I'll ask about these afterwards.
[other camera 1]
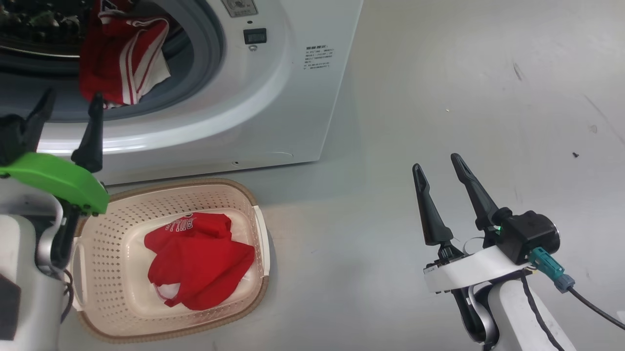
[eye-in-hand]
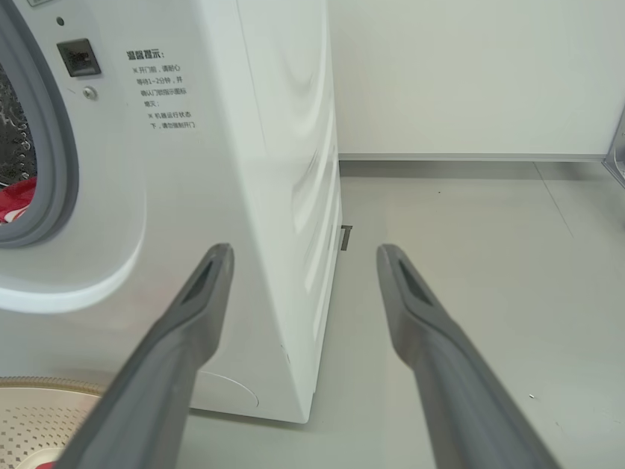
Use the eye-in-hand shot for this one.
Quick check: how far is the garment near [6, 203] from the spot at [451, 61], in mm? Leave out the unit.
766
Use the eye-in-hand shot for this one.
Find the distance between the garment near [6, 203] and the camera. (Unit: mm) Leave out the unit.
354
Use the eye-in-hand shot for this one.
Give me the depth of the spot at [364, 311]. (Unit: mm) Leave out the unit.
642
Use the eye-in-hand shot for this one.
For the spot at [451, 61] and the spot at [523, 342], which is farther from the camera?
spot at [451, 61]
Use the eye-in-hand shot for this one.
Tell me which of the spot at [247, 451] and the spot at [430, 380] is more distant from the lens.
spot at [247, 451]
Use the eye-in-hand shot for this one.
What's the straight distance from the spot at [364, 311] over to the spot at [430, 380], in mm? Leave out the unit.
579
